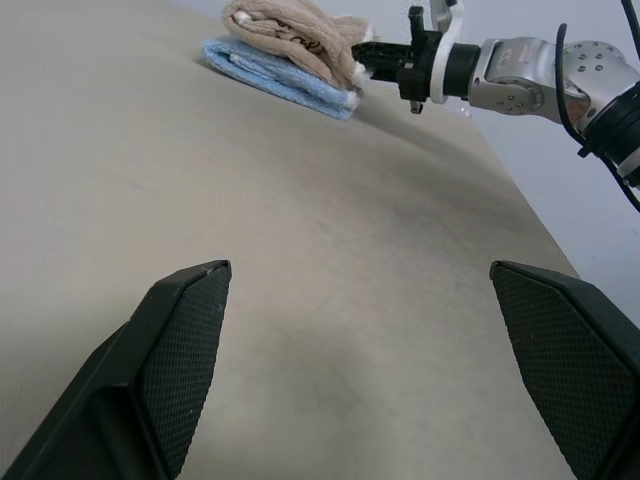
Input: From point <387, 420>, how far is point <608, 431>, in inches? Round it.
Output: roughly 4 in
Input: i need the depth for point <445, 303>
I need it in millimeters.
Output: It's 227 mm away.
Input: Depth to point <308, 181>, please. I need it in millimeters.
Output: I'd say 289 mm.
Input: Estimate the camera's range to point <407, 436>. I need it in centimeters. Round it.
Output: Its depth is about 15 cm.
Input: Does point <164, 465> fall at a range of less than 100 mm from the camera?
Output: Yes
